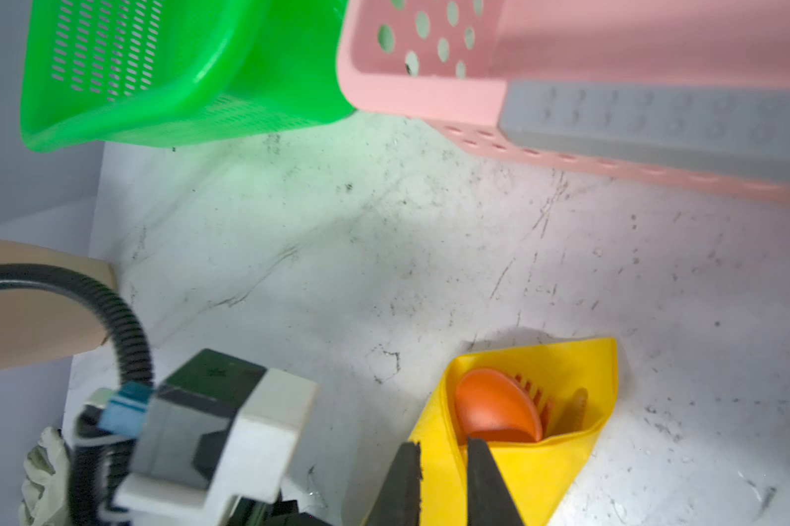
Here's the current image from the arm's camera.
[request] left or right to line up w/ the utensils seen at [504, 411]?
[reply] right
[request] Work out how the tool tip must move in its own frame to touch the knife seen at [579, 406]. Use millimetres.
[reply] 59 right, 22 down, 36 forward
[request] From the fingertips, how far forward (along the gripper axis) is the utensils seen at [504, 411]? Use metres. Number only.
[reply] 0.037
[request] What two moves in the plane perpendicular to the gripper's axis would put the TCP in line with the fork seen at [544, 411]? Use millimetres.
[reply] 46 right, 26 down
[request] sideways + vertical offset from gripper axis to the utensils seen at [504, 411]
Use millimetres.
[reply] 29 right, 26 down
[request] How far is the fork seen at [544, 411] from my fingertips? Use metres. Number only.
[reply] 0.064
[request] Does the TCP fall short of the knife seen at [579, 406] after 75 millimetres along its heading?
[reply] No.
